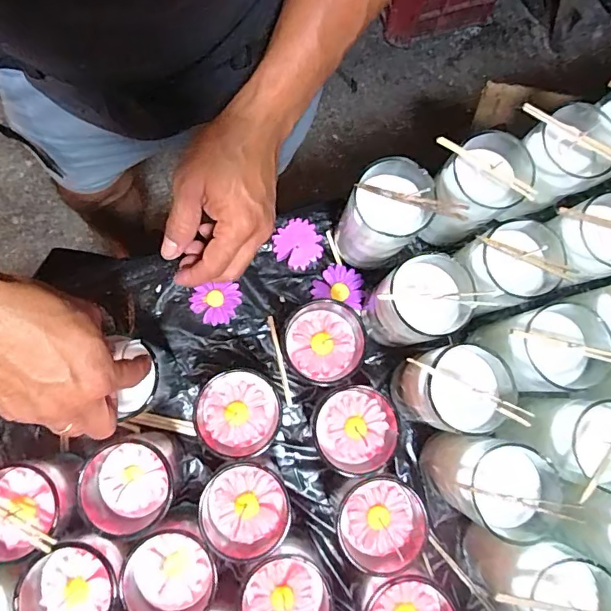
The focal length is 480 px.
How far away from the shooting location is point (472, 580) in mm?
452

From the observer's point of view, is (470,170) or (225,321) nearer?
(470,170)

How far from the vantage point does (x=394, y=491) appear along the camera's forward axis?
0.408 metres

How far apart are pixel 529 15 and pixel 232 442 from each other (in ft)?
4.928

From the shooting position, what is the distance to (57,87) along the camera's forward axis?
0.454 m

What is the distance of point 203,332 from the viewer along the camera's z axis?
0.479 m

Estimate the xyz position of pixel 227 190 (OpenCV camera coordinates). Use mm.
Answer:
(-57, -83, 336)

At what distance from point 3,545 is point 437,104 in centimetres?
133.7

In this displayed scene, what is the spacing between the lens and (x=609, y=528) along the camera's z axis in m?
0.382

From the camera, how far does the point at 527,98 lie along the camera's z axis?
0.764m

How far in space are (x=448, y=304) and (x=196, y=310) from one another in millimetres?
239

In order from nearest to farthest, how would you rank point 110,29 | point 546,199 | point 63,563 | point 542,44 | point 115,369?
point 110,29, point 115,369, point 63,563, point 546,199, point 542,44

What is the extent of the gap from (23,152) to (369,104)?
94.1 cm

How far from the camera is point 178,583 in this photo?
0.378 meters

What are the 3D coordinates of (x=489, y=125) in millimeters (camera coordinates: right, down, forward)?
(306, -301, 790)

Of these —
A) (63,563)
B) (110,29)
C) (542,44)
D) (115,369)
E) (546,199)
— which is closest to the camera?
(110,29)

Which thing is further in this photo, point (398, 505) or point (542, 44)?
point (542, 44)

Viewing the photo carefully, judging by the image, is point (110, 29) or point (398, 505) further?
point (398, 505)

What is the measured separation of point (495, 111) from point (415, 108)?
0.573m

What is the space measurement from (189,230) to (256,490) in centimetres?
21.7

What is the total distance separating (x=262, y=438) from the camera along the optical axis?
404 mm

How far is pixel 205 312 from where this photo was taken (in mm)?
474

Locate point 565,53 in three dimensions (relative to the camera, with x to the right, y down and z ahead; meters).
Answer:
(0.716, -0.695, 1.304)
